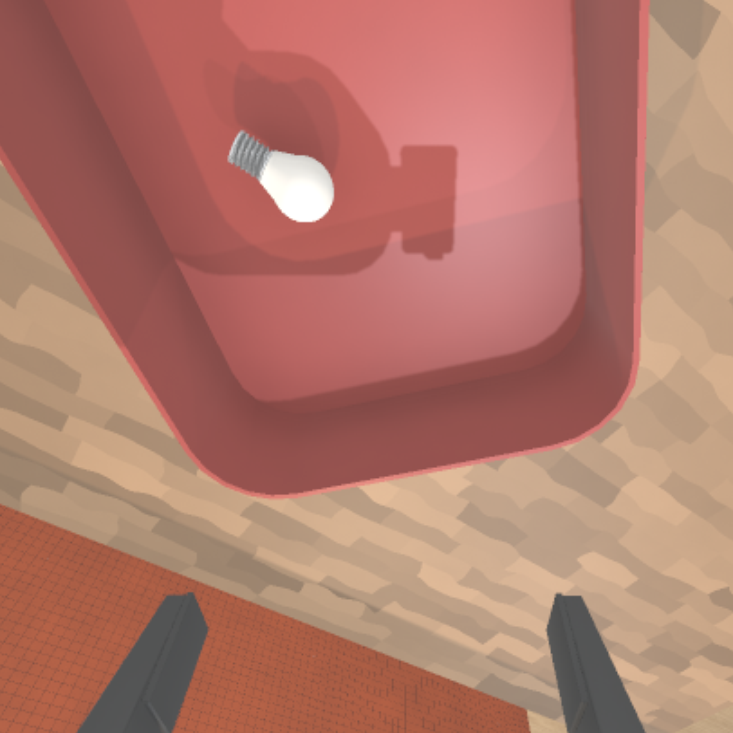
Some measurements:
The side of the gripper that the bin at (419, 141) is on is the right.
Counting only the direction the gripper points, the bulb is ahead of the jaw tips by 16 centimetres.
Compared with the fingertips, the bulb sits off to the side by 4 centimetres to the left.
The camera's distance to the bin comes out to 23 centimetres.
The left-right offset of the point at (306, 51) with respect to the end effector is 3 centimetres to the left.
The left/right gap between the gripper fingers and the point at (681, 38) measures 11 centimetres to the right.
